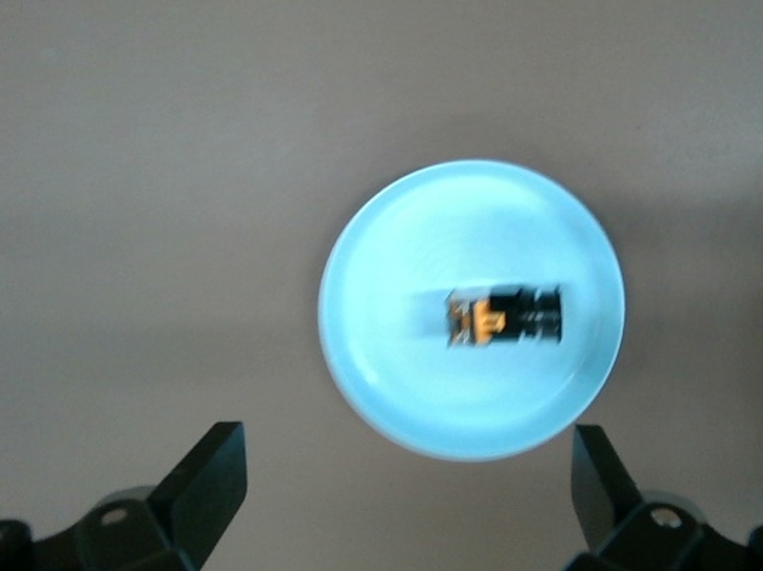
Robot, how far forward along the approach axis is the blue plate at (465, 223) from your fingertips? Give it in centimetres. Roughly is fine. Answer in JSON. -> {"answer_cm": 19}
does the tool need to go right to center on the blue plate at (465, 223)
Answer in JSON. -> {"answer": true}
